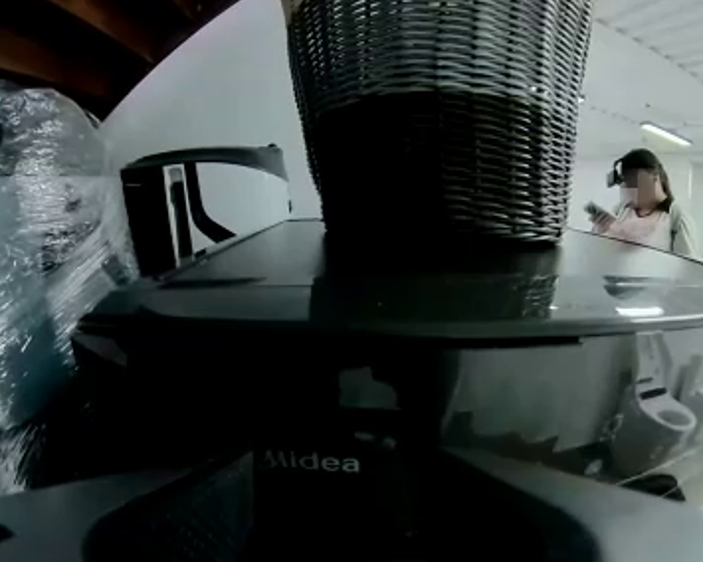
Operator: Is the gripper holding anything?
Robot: No, nothing visible
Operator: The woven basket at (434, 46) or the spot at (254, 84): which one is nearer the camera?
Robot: The nearer one is the woven basket at (434, 46).
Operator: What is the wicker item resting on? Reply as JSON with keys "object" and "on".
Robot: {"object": "wicker basket", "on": "dark flat glossy surface"}
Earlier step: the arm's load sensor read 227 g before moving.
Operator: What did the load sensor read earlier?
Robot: The load sensor read 227 g.
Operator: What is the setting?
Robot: It is an indoor room with white walls and a lit ceiling.
